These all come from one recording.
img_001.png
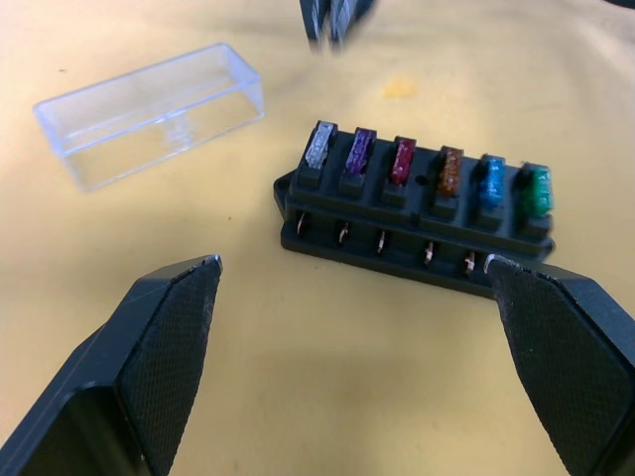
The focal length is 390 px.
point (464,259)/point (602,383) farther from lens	point (464,259)
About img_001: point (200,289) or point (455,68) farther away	point (455,68)
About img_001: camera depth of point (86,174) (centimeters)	17.0
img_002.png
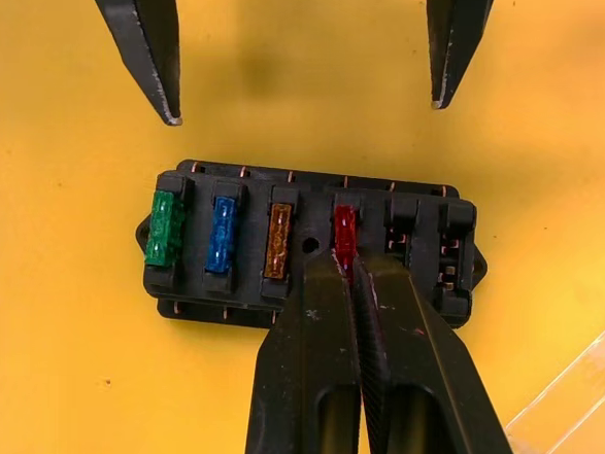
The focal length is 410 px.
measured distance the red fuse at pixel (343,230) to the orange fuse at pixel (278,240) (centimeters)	1.9
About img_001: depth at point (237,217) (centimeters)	16.2
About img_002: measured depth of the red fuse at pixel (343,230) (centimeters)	11.1
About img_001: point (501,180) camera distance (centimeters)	13.6
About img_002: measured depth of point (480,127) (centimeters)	14.0
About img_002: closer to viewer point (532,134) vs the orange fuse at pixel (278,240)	orange fuse at pixel (278,240)
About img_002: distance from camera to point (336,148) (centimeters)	14.2
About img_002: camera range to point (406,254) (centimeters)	11.6
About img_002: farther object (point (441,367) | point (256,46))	point (256,46)
